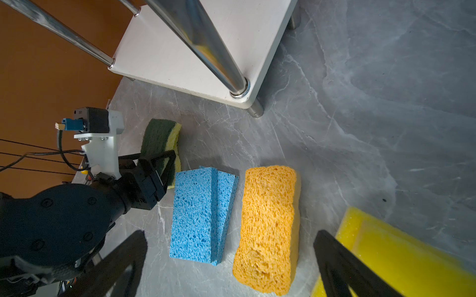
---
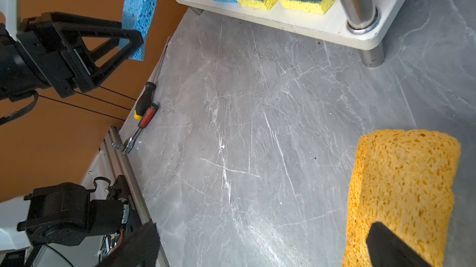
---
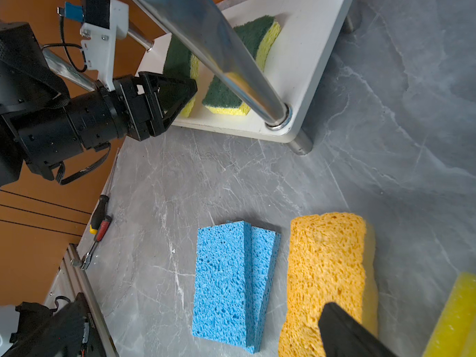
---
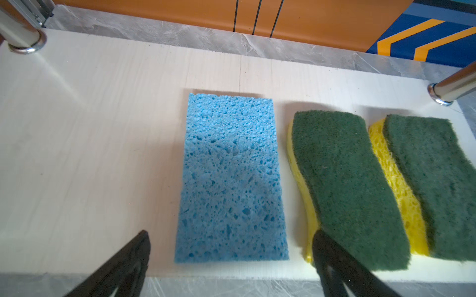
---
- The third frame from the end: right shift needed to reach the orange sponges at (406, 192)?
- Yes
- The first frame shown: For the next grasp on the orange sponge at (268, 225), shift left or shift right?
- Right
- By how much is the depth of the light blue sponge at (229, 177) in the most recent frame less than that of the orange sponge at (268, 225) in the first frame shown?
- 3.6 centimetres
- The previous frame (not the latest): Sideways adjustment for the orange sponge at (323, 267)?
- 9.1 centimetres right
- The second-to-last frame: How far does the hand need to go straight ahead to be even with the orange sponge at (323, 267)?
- 6.7 centimetres
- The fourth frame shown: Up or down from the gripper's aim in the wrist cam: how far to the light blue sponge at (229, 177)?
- 1.1 centimetres up
